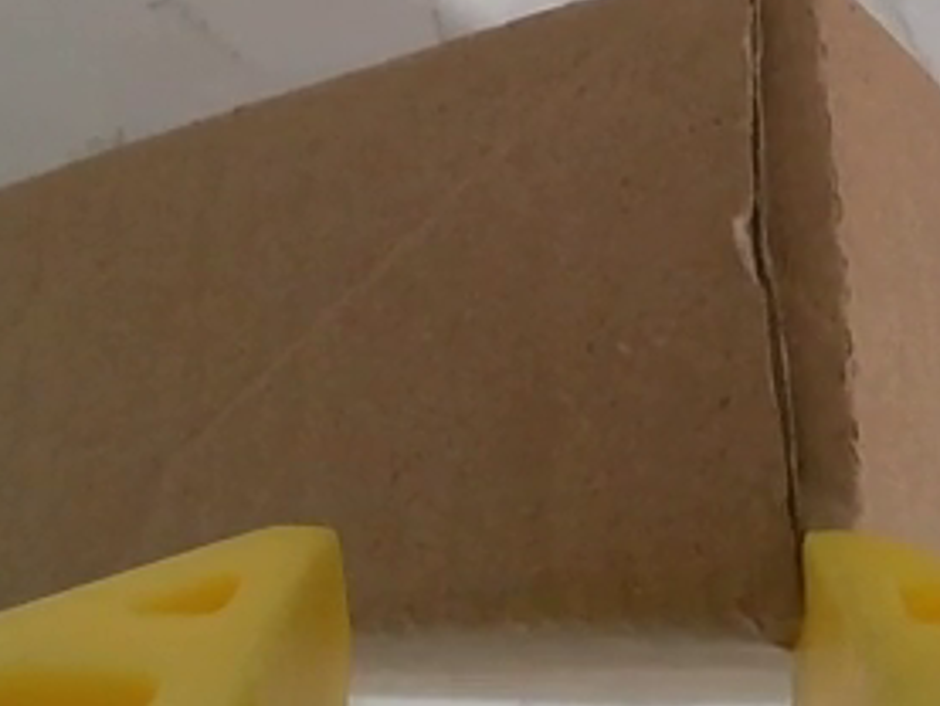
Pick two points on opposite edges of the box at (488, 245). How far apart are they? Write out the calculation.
True span ≈ 5.1 cm
Edges: (487, 629), (489, 32)
Apparent span = √((489 - 487)² + (629 - 32)²) = 597 px
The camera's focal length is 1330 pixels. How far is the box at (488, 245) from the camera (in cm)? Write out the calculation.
Distance = focal length × true span / apparent span = 1330 × 5.1 / 597 = 11.4 cm
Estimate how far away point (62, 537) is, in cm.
12.9
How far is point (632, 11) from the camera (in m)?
0.111
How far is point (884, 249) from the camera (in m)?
0.105
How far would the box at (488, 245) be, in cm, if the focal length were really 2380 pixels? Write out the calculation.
Distance = focal length × true span / apparent span = 2380 × 5.1 / 597 = 20.3 cm
